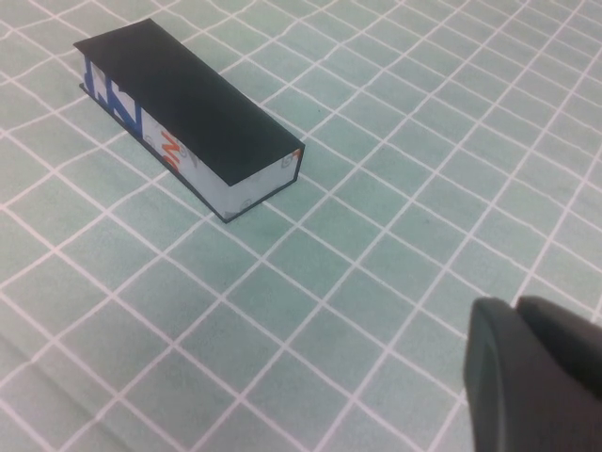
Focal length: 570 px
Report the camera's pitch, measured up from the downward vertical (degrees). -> 40
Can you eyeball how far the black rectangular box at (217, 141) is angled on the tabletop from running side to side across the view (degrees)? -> 44
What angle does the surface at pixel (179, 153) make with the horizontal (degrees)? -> 89
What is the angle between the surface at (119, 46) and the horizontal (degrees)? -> 2
